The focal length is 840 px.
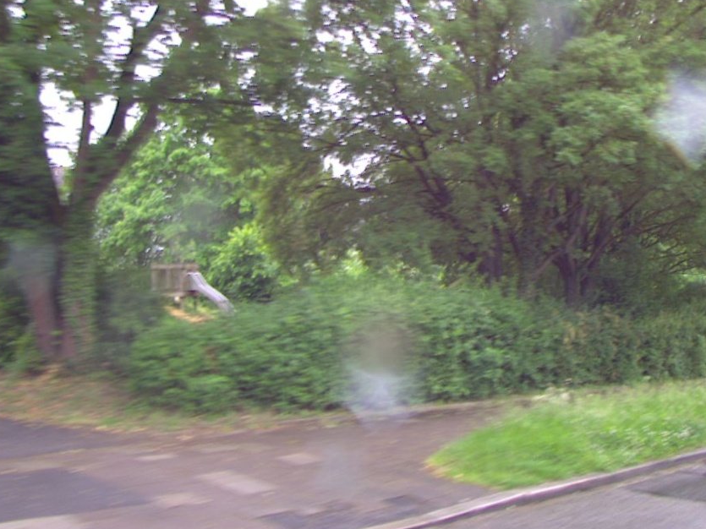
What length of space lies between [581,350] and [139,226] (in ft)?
97.7

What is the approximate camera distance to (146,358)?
35.5ft

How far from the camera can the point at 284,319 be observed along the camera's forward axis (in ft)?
37.5

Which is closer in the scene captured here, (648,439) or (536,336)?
(648,439)

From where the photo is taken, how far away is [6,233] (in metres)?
11.9

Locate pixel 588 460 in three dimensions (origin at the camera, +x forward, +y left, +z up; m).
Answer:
(9.00, -2.46, -1.99)

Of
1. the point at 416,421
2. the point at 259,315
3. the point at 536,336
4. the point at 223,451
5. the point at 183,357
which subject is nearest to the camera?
the point at 223,451

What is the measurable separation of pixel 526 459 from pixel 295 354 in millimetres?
3690

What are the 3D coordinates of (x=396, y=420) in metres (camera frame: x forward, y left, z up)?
(11.42, -0.57, -2.05)

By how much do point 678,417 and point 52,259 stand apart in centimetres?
913

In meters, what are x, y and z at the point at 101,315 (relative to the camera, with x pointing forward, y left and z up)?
(13.37, 4.13, -0.79)

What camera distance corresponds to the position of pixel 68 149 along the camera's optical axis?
11287 mm

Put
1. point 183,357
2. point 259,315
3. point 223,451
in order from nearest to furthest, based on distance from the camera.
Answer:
point 223,451, point 183,357, point 259,315

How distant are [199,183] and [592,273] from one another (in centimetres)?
3181

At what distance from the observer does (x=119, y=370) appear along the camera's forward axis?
12.7m

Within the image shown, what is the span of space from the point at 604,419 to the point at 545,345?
6.10m

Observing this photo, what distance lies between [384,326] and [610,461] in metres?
3.93

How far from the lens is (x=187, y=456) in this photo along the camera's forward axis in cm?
840

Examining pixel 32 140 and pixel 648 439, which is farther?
pixel 32 140

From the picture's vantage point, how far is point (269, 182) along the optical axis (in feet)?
63.9

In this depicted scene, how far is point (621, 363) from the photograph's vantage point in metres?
19.4

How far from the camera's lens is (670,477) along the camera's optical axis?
9.11 metres

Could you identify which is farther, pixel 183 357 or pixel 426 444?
pixel 183 357
